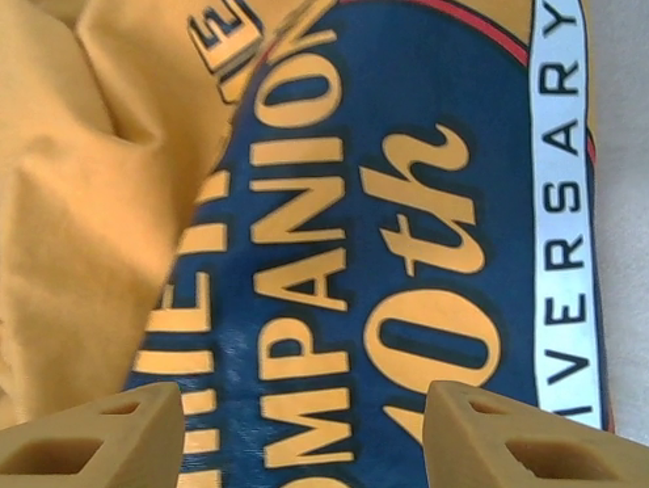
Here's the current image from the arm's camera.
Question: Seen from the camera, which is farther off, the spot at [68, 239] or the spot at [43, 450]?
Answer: The spot at [68, 239]

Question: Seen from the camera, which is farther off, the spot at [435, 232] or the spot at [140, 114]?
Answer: The spot at [140, 114]

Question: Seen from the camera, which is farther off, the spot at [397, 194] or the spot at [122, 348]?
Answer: The spot at [122, 348]

